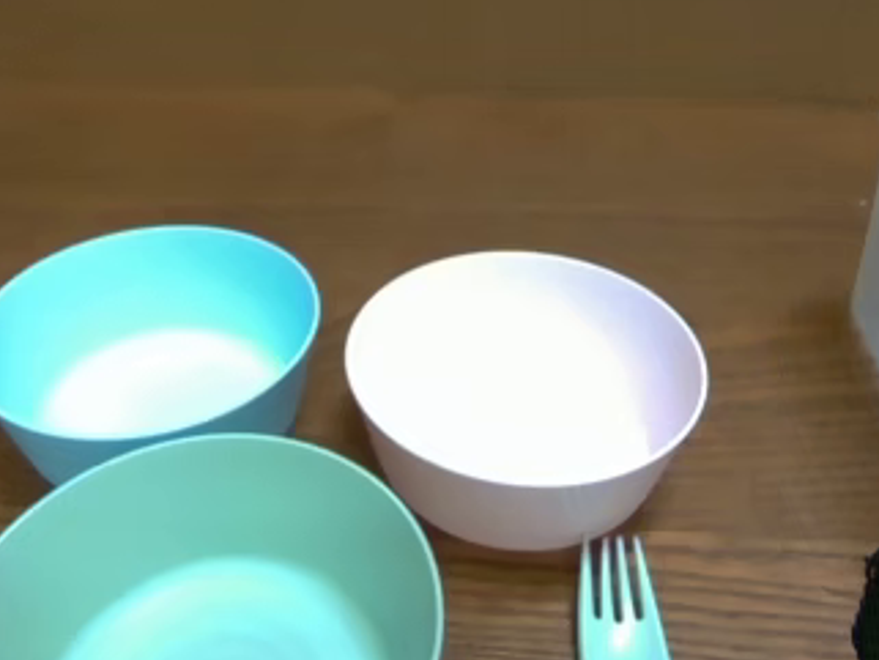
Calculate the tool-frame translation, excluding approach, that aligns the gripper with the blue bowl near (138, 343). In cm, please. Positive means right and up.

(-11.8, -11.6)

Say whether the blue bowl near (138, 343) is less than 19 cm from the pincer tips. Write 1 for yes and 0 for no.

0

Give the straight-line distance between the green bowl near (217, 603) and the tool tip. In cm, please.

19.1

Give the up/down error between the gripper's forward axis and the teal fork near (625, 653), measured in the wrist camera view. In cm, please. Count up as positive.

-13.4

